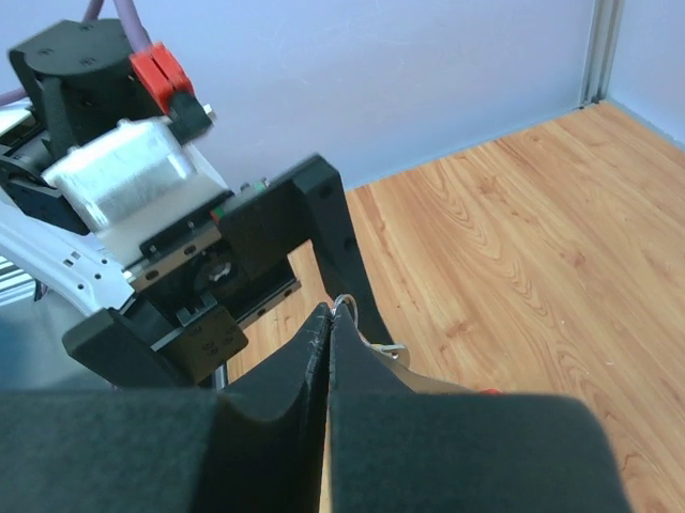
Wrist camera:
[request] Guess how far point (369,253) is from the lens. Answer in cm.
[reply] roughly 66 centimetres
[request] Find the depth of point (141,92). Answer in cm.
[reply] roughly 22 centimetres
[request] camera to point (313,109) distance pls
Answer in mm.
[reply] roughly 732 millimetres
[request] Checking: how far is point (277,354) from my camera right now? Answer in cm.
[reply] roughly 10 centimetres
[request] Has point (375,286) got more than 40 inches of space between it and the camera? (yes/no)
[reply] no
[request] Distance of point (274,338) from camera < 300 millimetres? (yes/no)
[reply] no
